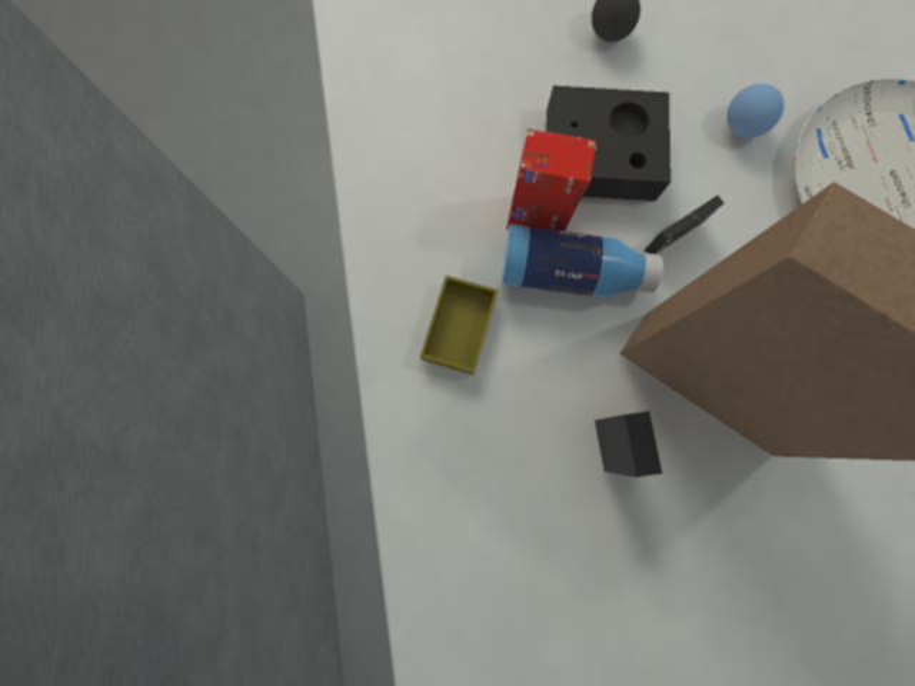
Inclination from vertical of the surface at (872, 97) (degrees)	65
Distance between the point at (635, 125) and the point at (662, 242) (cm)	11
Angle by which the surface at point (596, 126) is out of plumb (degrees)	90
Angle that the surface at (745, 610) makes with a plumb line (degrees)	90
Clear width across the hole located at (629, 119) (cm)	3
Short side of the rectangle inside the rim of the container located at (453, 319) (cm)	4
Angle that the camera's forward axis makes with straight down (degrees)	12
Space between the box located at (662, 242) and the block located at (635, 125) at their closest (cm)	3
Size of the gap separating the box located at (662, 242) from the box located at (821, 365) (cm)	5
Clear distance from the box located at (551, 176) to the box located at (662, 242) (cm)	7
